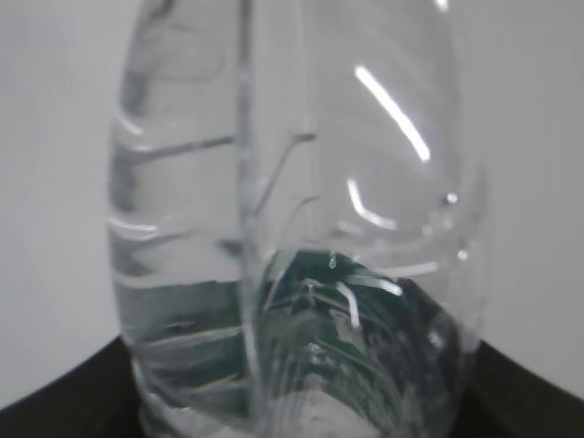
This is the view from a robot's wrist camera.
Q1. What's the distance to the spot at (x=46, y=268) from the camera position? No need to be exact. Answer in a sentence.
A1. The camera is separated from the spot at (x=46, y=268) by 35 centimetres.

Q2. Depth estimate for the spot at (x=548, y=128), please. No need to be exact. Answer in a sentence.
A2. The estimated depth of the spot at (x=548, y=128) from the camera is 33 centimetres.

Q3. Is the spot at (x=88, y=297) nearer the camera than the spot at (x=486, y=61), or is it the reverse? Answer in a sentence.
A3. Between the spot at (x=88, y=297) and the spot at (x=486, y=61), the one more in the foreground is the spot at (x=486, y=61).

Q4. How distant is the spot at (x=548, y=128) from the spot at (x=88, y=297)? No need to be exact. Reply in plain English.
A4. Straight-line distance, the spot at (x=88, y=297) to the spot at (x=548, y=128): 40 centimetres.

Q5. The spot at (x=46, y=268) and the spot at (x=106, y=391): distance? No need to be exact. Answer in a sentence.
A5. The spot at (x=106, y=391) lies at a distance from the spot at (x=46, y=268) of about 32 centimetres.

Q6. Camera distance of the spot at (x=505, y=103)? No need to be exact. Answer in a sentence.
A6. Looking through the camera, the spot at (x=505, y=103) is about 33 centimetres away.

